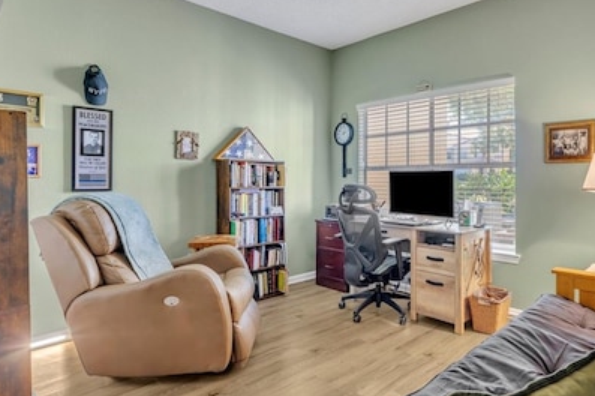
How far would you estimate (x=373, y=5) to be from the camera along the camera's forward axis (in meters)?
3.37

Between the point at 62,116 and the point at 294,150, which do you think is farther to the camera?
the point at 294,150

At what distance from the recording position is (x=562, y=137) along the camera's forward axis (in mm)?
2631

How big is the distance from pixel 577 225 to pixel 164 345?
284 cm

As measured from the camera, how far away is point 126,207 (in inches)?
109

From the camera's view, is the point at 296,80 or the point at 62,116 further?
the point at 296,80

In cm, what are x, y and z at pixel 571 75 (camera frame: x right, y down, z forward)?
(206, -92, 257)

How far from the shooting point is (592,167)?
2.04 meters

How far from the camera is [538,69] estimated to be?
2.76 meters

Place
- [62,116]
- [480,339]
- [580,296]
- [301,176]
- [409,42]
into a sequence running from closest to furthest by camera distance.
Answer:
[580,296]
[480,339]
[62,116]
[409,42]
[301,176]

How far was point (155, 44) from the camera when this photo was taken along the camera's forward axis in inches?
138

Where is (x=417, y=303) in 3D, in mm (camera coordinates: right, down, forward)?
(984, 848, 3062)

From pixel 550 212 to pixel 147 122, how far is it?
3361 millimetres

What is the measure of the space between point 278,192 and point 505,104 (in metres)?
2.35

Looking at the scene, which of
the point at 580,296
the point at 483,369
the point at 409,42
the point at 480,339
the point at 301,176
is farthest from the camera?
the point at 301,176

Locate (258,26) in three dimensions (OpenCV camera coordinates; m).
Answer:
(-0.37, -1.77, 4.04)

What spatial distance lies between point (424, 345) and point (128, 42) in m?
3.28

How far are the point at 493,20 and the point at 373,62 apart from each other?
55.0 inches

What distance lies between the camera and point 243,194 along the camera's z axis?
3.84 meters

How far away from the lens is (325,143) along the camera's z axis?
470cm

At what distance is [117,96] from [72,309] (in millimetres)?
1731

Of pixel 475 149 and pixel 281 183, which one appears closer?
pixel 475 149

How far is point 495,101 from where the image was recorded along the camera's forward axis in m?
3.11
